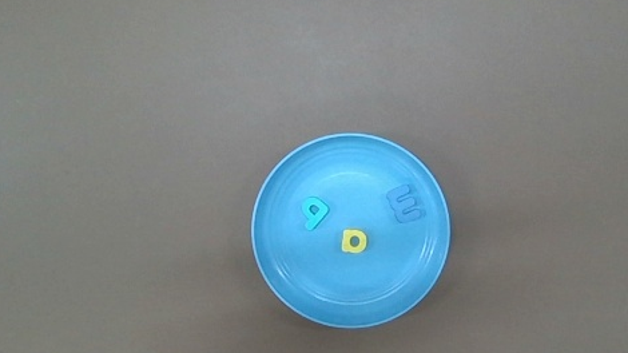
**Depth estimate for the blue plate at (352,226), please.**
About 53.3 centimeters.

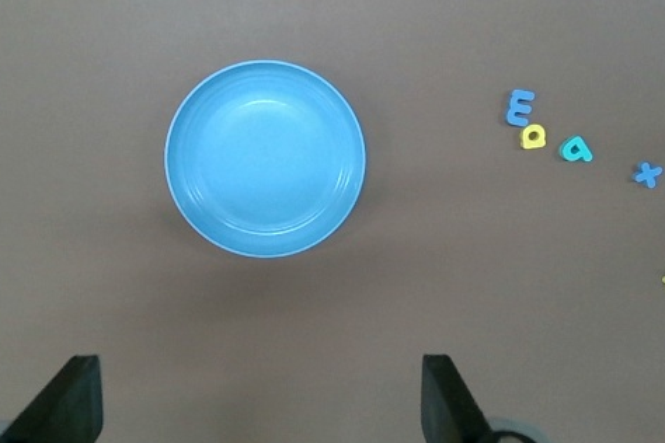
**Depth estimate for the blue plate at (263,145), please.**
About 55.2 centimeters.

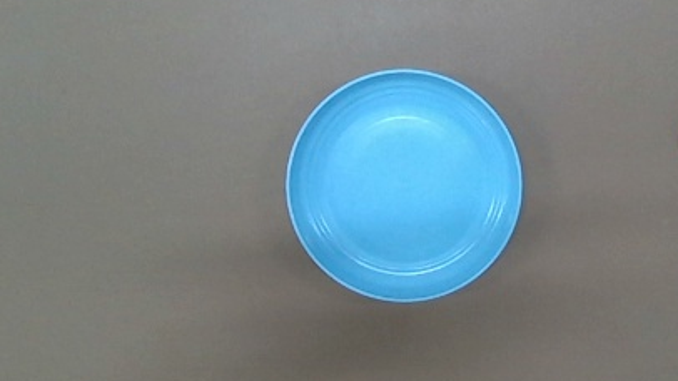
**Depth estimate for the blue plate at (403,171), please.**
About 55.9 centimeters.

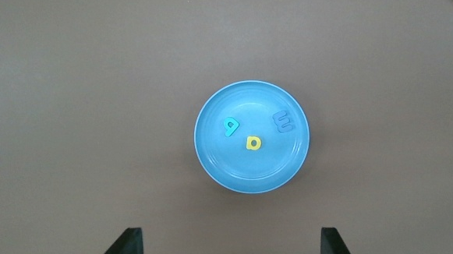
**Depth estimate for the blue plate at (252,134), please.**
About 53.5 centimeters.

